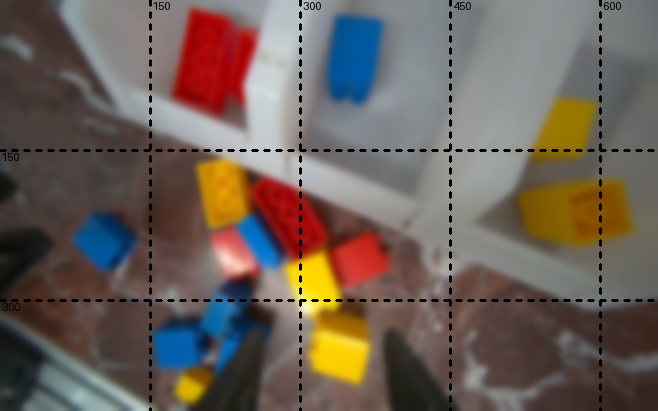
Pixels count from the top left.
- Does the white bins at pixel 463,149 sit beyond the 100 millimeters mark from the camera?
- yes
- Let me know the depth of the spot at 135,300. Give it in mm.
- ~223 millimeters
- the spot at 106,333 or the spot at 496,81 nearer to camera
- the spot at 496,81
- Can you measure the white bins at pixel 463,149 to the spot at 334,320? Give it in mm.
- ~149 millimeters
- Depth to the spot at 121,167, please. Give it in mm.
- ~215 millimeters
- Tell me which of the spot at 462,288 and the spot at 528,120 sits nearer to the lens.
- the spot at 528,120
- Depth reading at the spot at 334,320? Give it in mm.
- ~191 millimeters
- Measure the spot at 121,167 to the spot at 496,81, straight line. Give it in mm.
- ~294 millimeters
